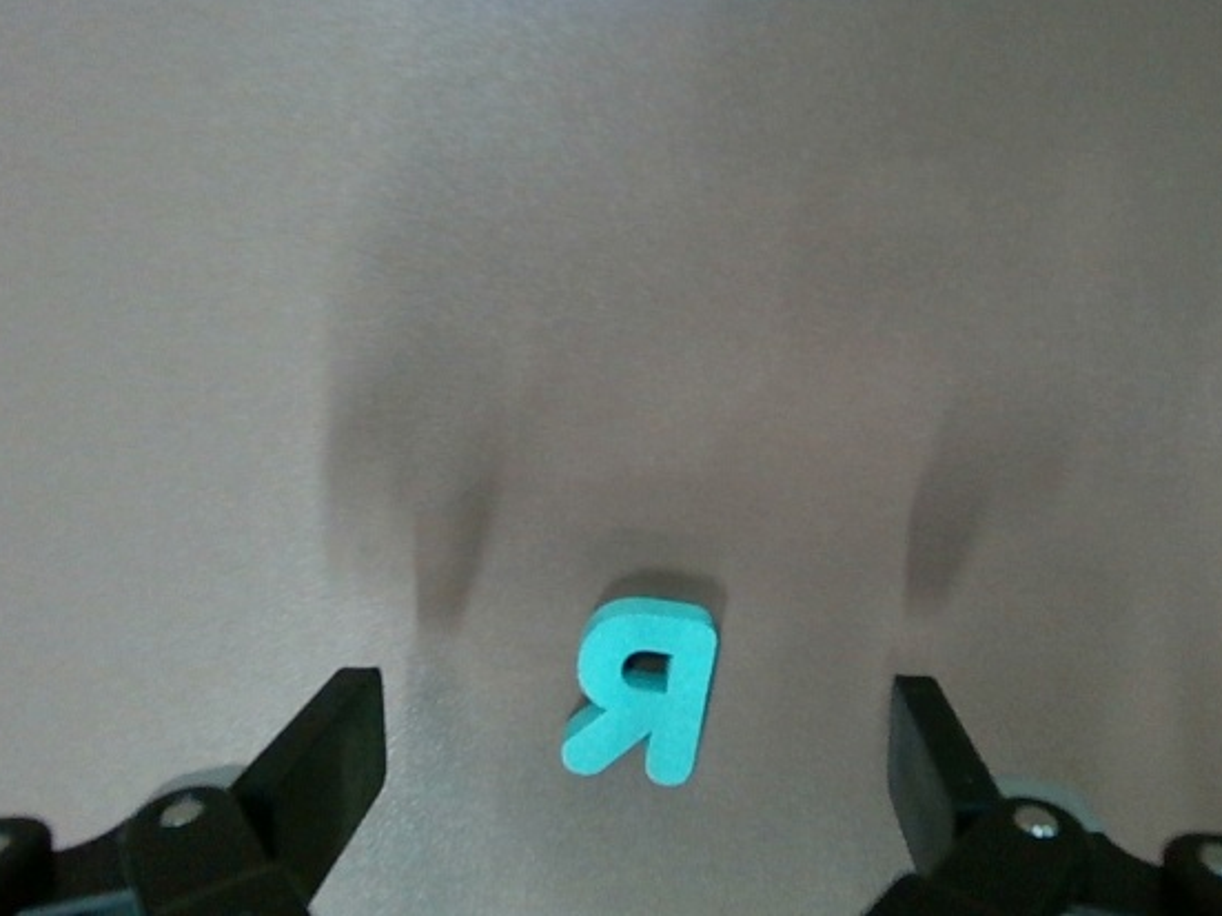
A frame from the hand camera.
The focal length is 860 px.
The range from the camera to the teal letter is 16 cm.
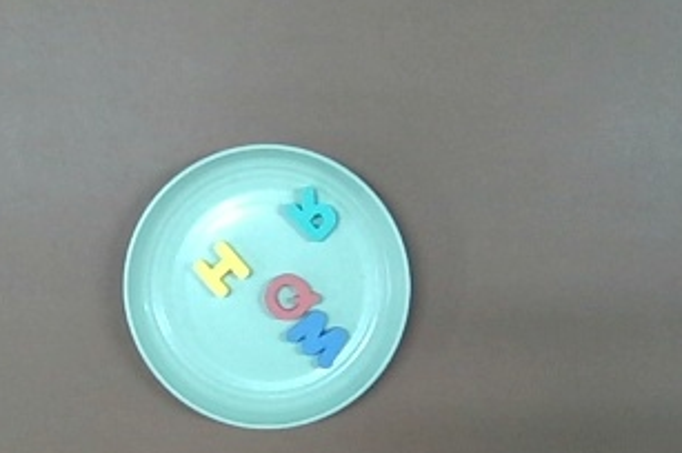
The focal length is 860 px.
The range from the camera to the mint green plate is 63 cm.
